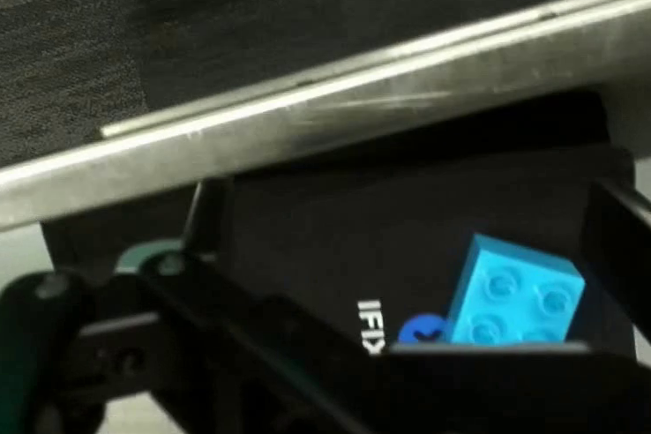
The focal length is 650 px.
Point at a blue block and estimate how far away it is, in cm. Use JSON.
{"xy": [520, 288], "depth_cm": 22.9}
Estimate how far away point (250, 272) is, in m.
0.249
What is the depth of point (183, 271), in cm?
11.3
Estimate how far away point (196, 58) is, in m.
1.113
